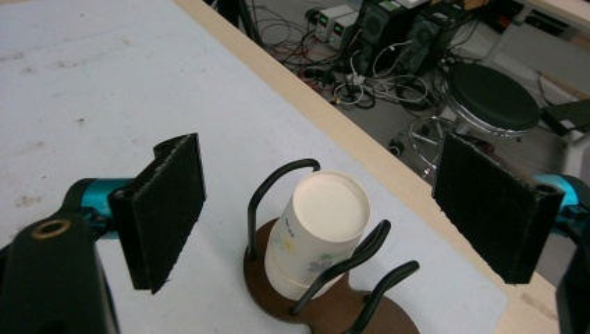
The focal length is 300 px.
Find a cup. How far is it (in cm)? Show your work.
Pixel: (317, 228)
Endpoints: (285, 209), (354, 248)
Size in the image = sqrt((354 - 285)^2 + (248 - 209)^2) = 79 px
True size ≈ 5.1 cm
Depth = focal length * true size / size in the image = 300 * 5.1 / 79 = 19.4 cm
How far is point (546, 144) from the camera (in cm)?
159.9
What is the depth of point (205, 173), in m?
0.360
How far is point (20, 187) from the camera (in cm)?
31.4
